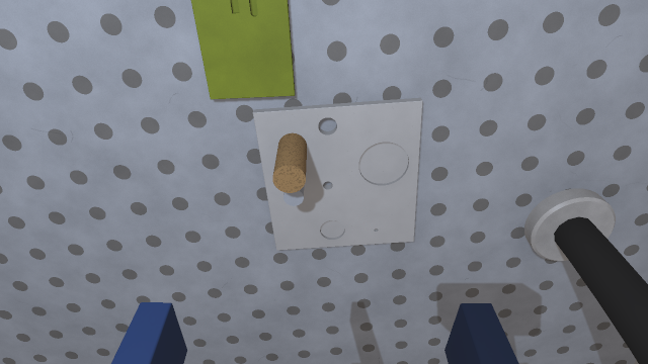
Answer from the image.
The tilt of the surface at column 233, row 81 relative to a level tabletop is 0°.
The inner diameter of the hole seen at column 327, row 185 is 10 mm.
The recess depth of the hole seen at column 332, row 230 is 4 mm.
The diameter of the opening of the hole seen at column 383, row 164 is 51 mm.
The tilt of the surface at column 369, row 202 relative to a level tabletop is 0°.
